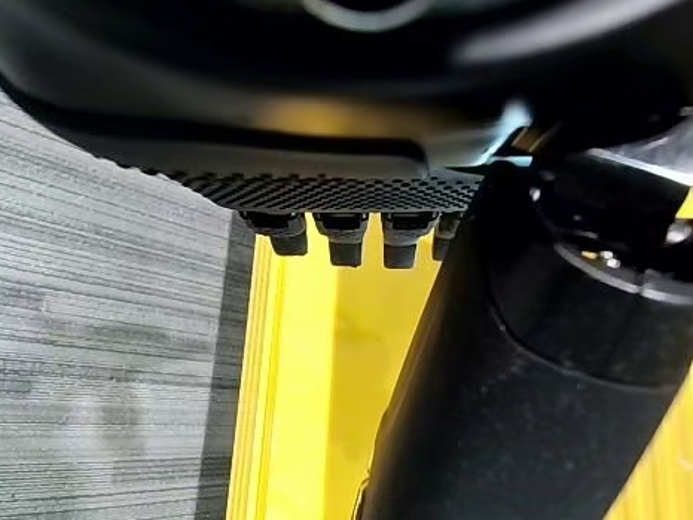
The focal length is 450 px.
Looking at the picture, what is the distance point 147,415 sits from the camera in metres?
0.61

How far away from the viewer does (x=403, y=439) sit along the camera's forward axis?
0.09m

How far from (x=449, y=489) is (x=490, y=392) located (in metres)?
0.02

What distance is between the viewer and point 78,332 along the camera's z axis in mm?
586

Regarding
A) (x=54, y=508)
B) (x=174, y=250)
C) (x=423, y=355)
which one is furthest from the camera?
(x=174, y=250)

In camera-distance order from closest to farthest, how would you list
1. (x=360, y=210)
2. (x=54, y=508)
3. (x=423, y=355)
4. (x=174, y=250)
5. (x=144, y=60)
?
1. (x=144, y=60)
2. (x=423, y=355)
3. (x=360, y=210)
4. (x=54, y=508)
5. (x=174, y=250)

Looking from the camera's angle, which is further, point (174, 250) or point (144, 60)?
point (174, 250)

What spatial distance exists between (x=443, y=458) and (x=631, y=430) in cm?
3.1

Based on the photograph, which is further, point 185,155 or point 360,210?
point 360,210

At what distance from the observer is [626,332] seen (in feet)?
0.19

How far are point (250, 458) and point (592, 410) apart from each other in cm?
50.0

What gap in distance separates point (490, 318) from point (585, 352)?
0.01 m

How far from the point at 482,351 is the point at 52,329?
2.061 ft

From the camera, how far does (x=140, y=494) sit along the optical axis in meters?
0.58

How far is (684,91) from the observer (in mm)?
52

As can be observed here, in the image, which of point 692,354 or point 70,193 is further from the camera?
point 70,193

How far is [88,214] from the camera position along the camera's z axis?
626 millimetres

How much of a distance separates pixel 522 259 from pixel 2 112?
2.333ft

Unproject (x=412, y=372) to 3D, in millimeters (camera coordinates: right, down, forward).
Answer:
(13, 22, 86)

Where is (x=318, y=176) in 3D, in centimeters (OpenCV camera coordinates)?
(-0.5, -1.4, 8.0)

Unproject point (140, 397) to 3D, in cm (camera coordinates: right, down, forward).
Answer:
(-26.8, 18.2, 60.9)

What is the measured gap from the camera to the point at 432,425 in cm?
7.8

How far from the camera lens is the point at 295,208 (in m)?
0.11
